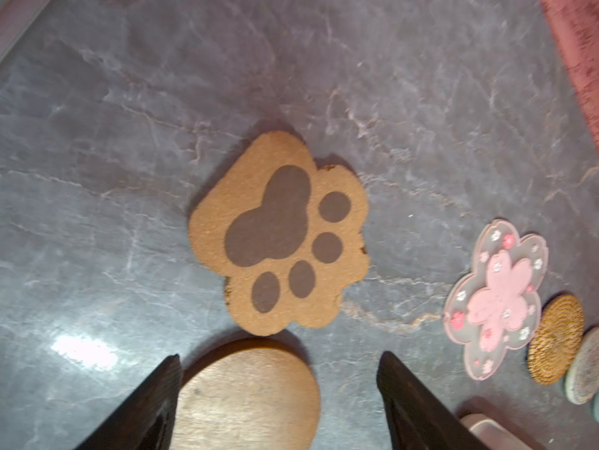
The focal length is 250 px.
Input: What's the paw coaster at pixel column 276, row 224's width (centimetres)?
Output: 11 centimetres
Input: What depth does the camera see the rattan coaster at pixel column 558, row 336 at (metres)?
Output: 0.31 metres
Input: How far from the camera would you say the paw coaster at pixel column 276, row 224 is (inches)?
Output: 6 inches
